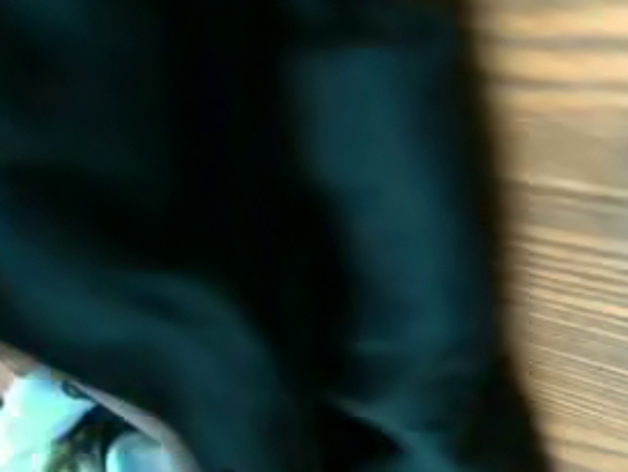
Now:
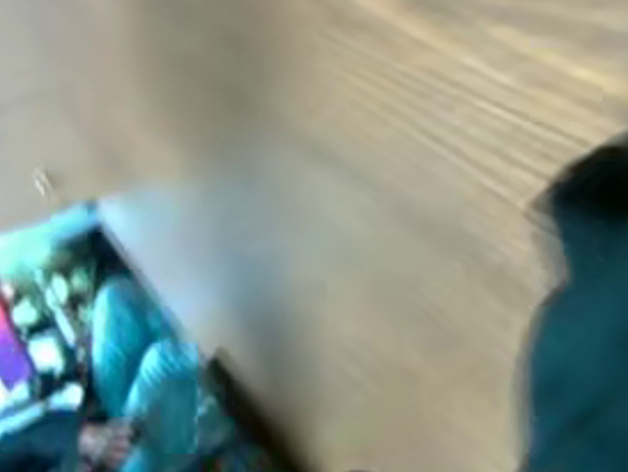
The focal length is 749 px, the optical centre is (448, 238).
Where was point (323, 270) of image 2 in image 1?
hidden
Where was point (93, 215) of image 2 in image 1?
[49, 371]
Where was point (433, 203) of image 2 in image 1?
hidden
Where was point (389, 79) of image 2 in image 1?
hidden
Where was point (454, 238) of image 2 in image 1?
hidden
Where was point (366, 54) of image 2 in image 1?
hidden
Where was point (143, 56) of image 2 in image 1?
hidden
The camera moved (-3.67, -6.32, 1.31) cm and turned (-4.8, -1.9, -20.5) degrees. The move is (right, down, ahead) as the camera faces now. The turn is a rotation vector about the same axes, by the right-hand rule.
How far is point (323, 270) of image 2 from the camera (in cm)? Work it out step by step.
Match in image 1: hidden, so can't triangulate
Depth by eye ≈ 34.7 cm
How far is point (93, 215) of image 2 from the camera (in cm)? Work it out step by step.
Match in image 1: (49, 371)
Lens distortion: small
Corrected for the turn = (49, 371) rotated by (4.8, 1.9, 20.5) degrees = (71, 167)
Parallax in y = 167 − 215 = -48 px
Pixels from centre = 167 − 238 = -71 px
Depth = (focal length × move down − pixels from centre × move ahead) / parallax = (749 × (-6.32) − (-71) × 1.31) / (-48) = (-4733.68 − (-93.01)) / (-48) = -4640.67 / (-48) = 96.7 cm
